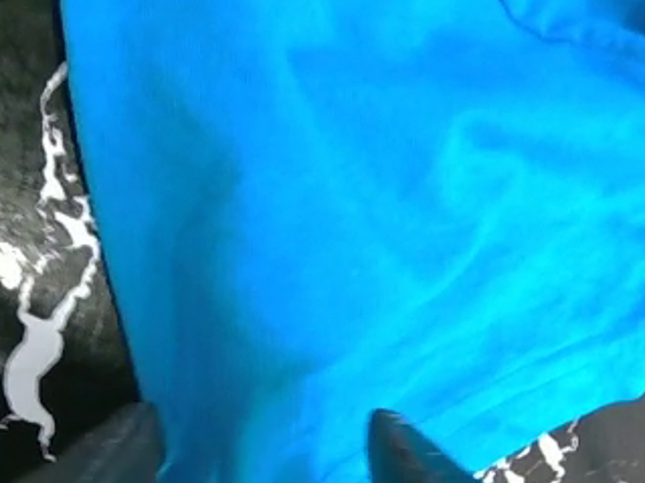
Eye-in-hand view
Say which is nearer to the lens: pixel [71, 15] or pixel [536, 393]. pixel [71, 15]
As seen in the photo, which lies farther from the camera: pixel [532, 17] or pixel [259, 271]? pixel [532, 17]
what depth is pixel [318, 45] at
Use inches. approx. 6.3 inches
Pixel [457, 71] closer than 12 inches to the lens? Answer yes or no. yes
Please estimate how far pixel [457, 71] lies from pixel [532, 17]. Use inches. approx. 1.2 inches
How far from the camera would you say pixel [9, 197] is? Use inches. approx. 5.3 inches
